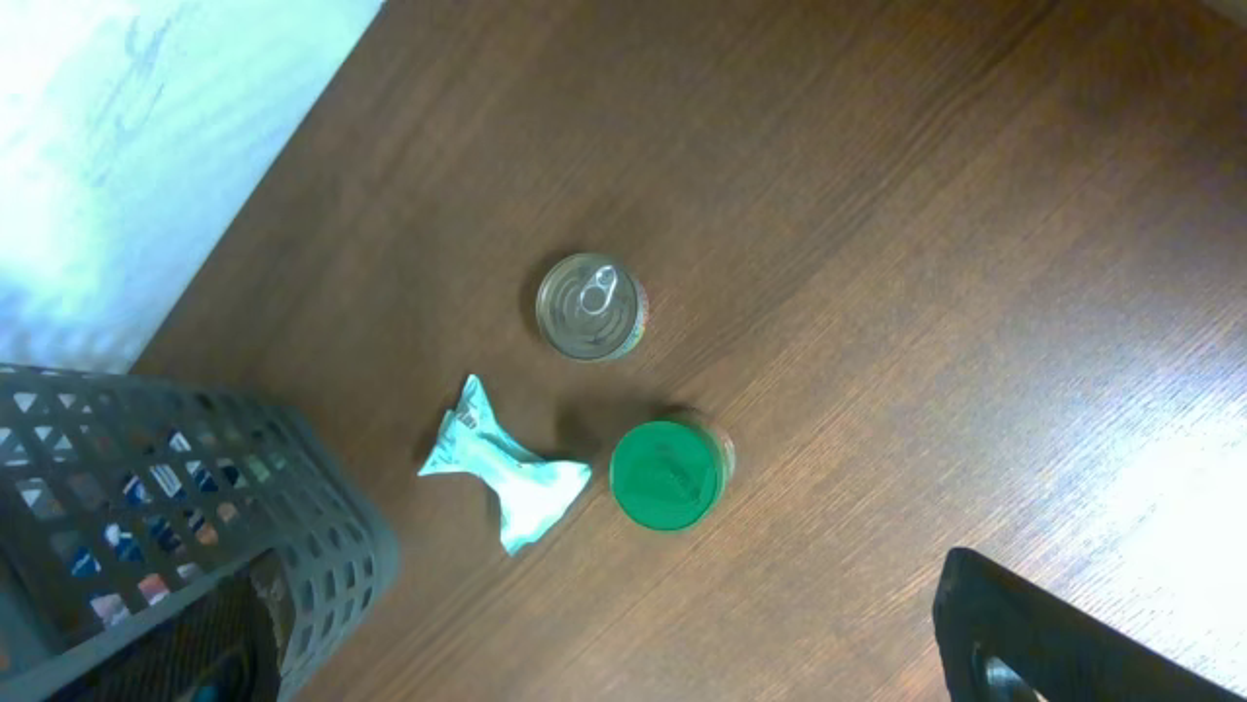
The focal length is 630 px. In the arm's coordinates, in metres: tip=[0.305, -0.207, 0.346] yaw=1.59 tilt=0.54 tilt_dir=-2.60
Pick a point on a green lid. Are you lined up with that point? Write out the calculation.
Green lid: pixel (665, 461)
Going straight down, the gripper lands at: (768, 416)
Offset right in the picture ~ -0.053 m
Offset up in the picture ~ -0.022 m
Picture right, in the arm's axes = (cos(yaw), sin(yaw)) = (cos(1.59), sin(1.59)) = (-0.019, 1.000)
Picture up, in the arm's axes = (-sin(yaw), cos(yaw)) = (-1.000, -0.019)
Move = offset right * picture right + offset up * picture up = -0.053 * (-0.019, 1.000) + (-0.022) * (-1.000, -0.019) = (0.023, -0.053) m
Goal = tip + move = (0.305, -0.207) + (0.023, -0.053) = (0.328, -0.260) m
Distance to move = sqrt(0.023**2 + (-0.053)**2) = 0.058 m
Lined up (within 0.02 m)? 0.058 >= 0.02, so no
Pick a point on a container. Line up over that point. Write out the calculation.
Container: pixel (591, 295)
Going straight down, the gripper lands at: (768, 416)
Offset right in the picture ~ -0.118 m
Offset up in the picture ~ 0.083 m
Picture right, in the arm's axes = (cos(yaw), sin(yaw)) = (cos(1.59), sin(1.59)) = (-0.019, 1.000)
Picture up, in the arm's axes = (-sin(yaw), cos(yaw)) = (-1.000, -0.019)
Move = offset right * picture right + offset up * picture up = -0.118 * (-0.019, 1.000) + 0.083 * (-1.000, -0.019) = (-0.081, -0.120) m
Goal = tip + move = (0.305, -0.207) + (-0.081, -0.120) = (0.224, -0.327) m
Distance to move = sqrt((-0.081)**2 + (-0.120)**2) = 0.145 m
Lined up before the move (within 0.02 m)? 0.145 >= 0.02, so no
